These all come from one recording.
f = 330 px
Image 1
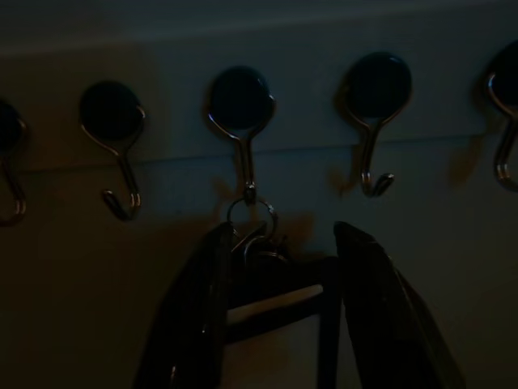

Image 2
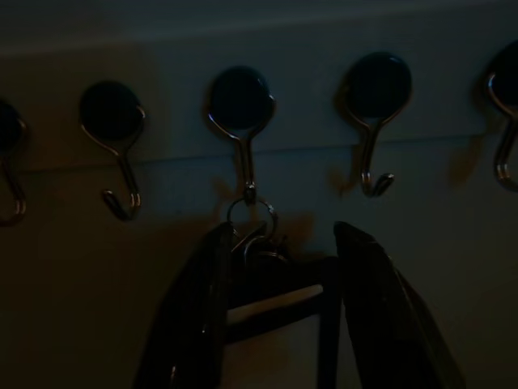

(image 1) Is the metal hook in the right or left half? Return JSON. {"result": "right"}
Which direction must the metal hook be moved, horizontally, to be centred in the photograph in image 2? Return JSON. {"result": "left"}
